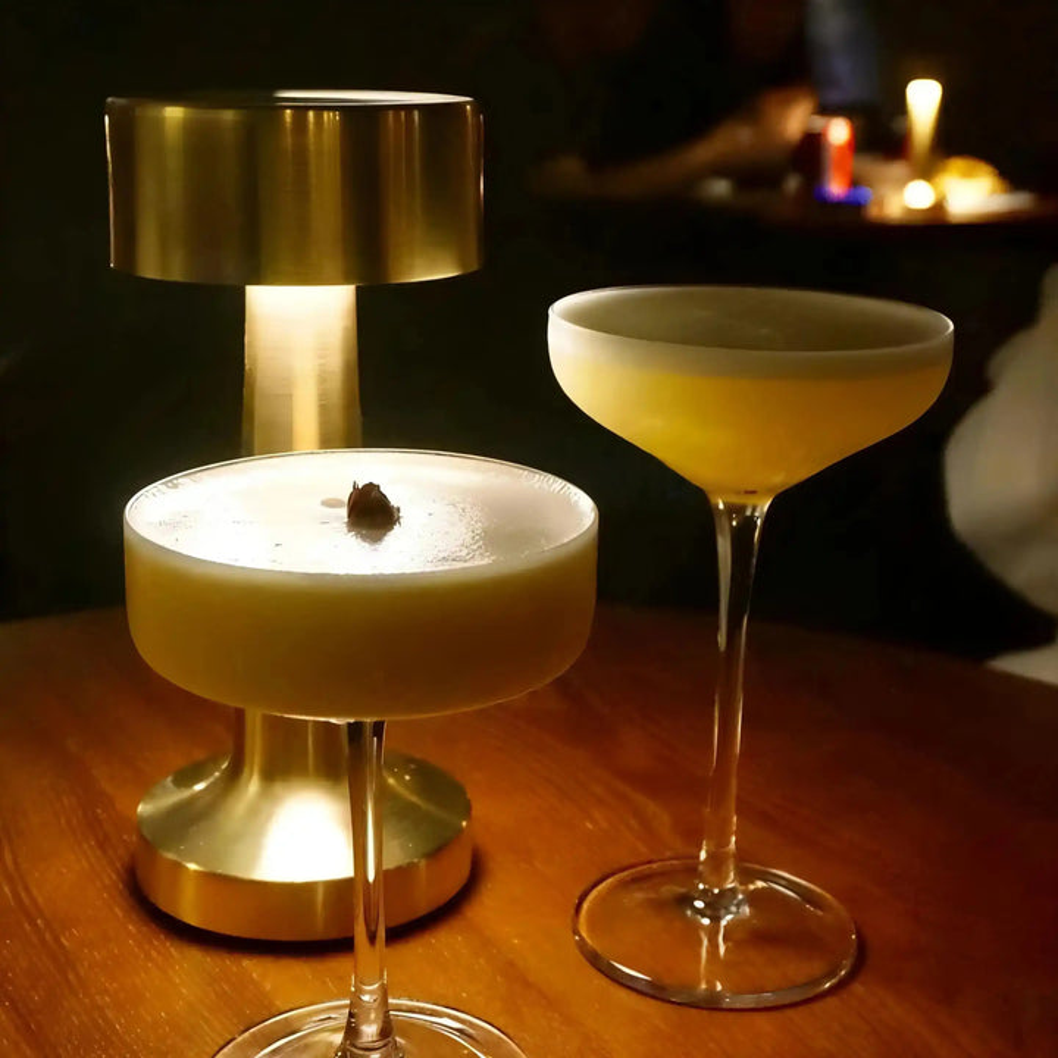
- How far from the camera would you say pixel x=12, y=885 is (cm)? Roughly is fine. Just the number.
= 58
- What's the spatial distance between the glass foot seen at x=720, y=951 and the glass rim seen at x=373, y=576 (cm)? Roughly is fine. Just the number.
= 17
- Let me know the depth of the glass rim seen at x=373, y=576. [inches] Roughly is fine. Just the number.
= 18
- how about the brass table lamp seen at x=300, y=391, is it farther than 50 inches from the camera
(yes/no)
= no
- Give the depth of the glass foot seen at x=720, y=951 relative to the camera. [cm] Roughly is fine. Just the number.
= 58
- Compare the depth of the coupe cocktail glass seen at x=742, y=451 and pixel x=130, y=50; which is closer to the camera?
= coupe cocktail glass seen at x=742, y=451
